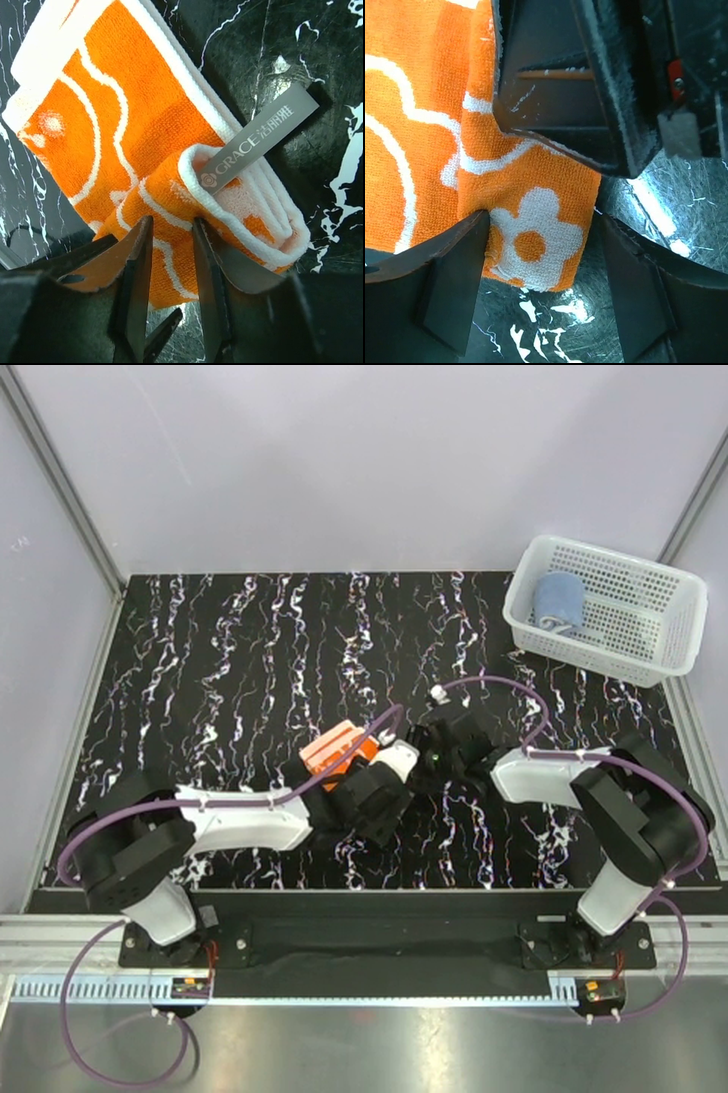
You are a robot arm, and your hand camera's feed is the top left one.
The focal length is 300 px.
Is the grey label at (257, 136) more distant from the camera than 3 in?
yes
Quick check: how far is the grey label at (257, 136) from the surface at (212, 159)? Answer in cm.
Somewhere around 2 cm.
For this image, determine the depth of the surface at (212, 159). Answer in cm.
Roughly 12 cm from the viewpoint.
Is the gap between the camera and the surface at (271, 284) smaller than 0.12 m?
yes
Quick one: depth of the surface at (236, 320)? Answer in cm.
5 cm, roughly.
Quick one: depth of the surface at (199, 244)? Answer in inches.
Depth: 4 in.
